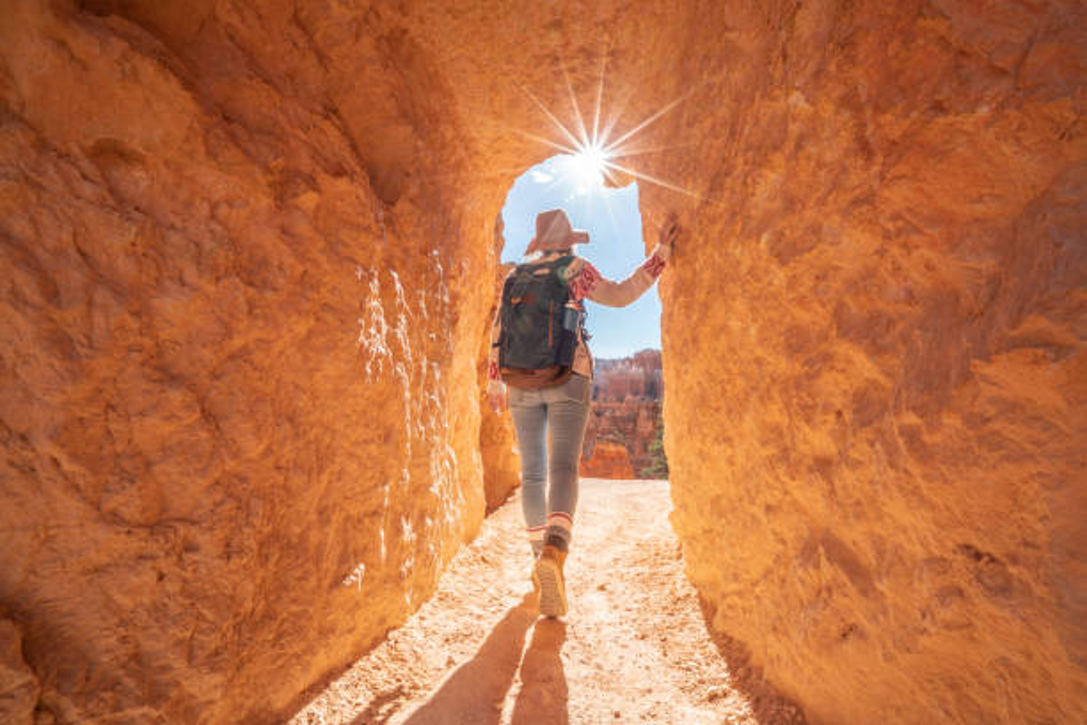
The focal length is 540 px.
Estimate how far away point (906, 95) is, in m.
1.221
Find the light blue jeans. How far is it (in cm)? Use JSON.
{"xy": [549, 455], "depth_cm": 220.5}
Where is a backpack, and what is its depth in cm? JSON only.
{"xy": [537, 326], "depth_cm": 218.9}
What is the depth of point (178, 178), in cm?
146.8
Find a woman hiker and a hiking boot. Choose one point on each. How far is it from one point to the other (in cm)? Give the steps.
Woman hiker: pixel (555, 377), depth ≈ 214.7 cm
Hiking boot: pixel (551, 581), depth ≈ 204.3 cm
Difference across the image ≈ 77.2 cm
Depth difference = 214.7 − 204.3 = 10.4 cm
Total distance = √(difference across the image² + depth difference²) = √(77.2² + 10.4²) = 77.9 cm
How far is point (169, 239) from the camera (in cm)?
143.1
